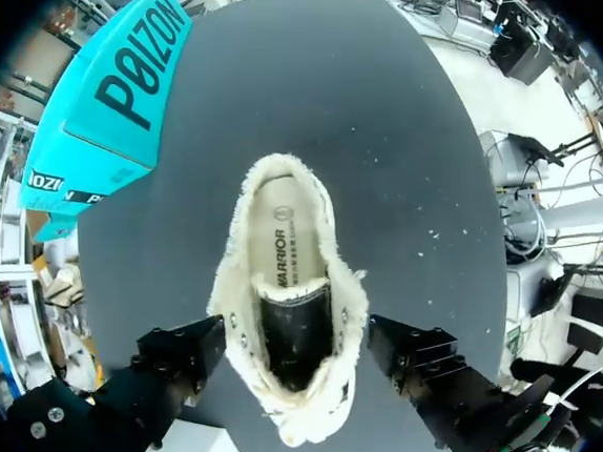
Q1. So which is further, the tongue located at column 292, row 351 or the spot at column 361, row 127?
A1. The spot at column 361, row 127.

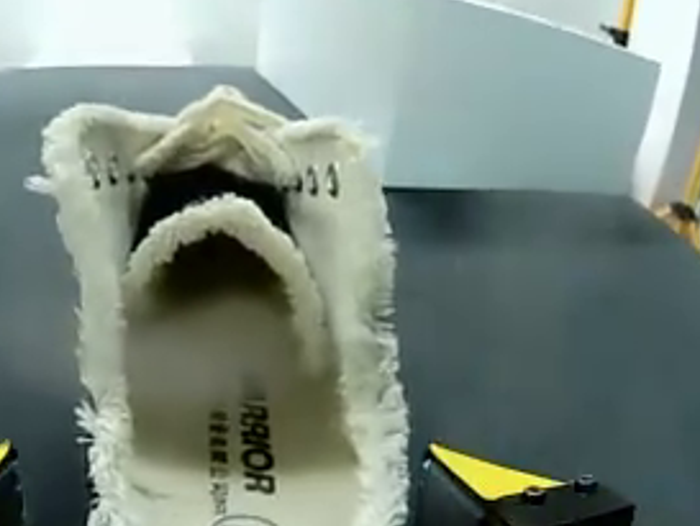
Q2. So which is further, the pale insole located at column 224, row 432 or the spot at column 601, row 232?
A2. The spot at column 601, row 232.

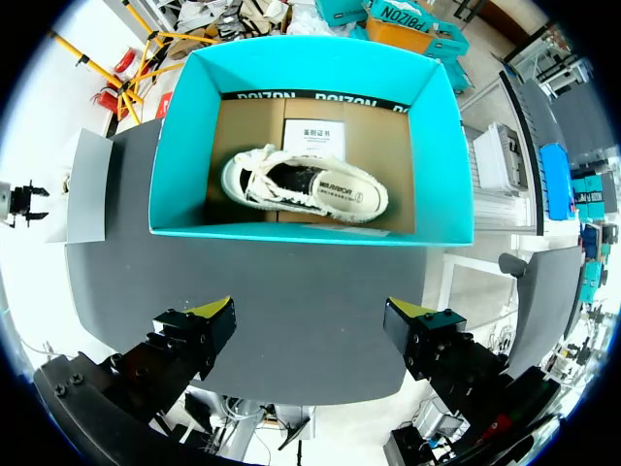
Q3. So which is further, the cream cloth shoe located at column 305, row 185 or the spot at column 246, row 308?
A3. The spot at column 246, row 308.

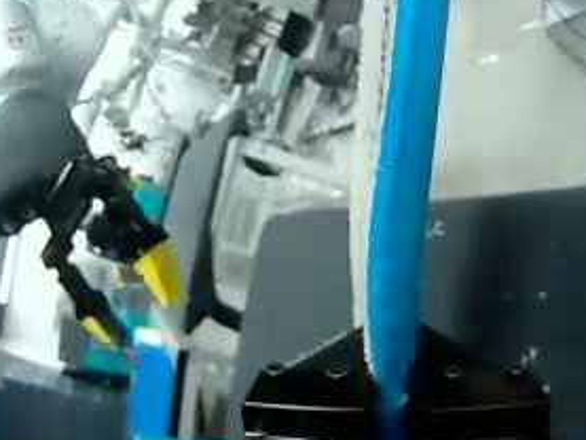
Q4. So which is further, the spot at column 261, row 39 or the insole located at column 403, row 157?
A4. The spot at column 261, row 39.

